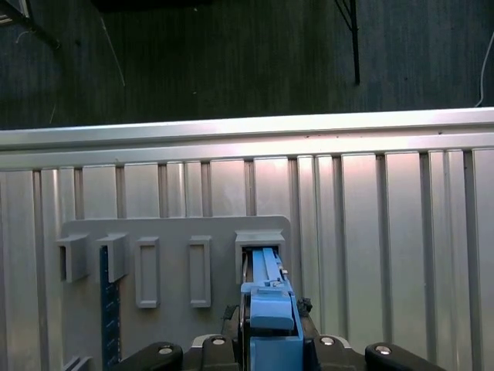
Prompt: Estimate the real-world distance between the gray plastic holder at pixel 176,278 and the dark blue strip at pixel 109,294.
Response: About 5.6 centimetres.

